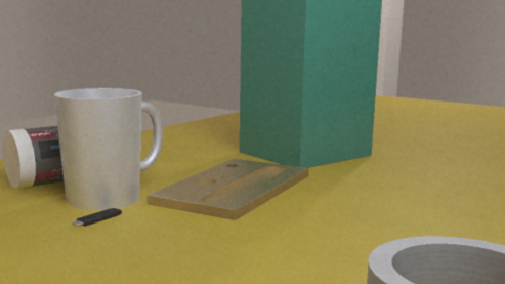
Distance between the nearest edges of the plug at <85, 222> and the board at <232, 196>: 3.7 cm
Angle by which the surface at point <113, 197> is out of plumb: 3 degrees
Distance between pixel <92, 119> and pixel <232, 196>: 15.3 cm
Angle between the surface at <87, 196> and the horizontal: 87 degrees
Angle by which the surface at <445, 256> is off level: 90 degrees
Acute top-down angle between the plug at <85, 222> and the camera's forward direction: 36 degrees
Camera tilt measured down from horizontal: 12 degrees
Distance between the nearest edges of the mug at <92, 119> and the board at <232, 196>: 1.2 cm
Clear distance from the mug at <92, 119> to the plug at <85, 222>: 1.0 cm
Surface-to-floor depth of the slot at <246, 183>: 0.5 cm
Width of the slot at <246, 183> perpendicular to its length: 2.7 cm
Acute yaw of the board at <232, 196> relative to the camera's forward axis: 26 degrees
